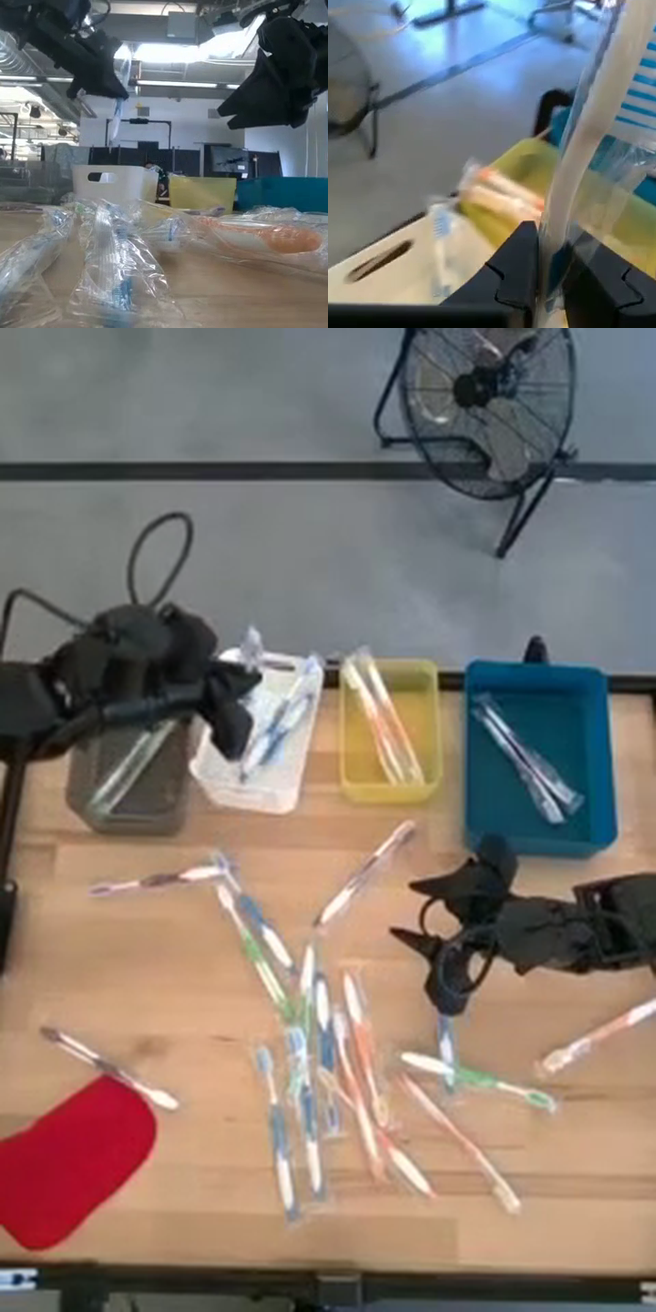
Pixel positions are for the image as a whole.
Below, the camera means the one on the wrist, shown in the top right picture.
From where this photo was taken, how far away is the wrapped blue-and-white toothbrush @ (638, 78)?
Approx. 6.9 centimetres.
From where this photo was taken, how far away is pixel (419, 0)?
Approx. 293.9 centimetres.
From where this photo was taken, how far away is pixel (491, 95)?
Approx. 208.9 centimetres.
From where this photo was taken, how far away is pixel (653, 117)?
Approx. 7.1 centimetres.
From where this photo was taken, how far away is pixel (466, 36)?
Approx. 261.8 centimetres.
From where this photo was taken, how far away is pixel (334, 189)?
Approx. 147.2 centimetres.
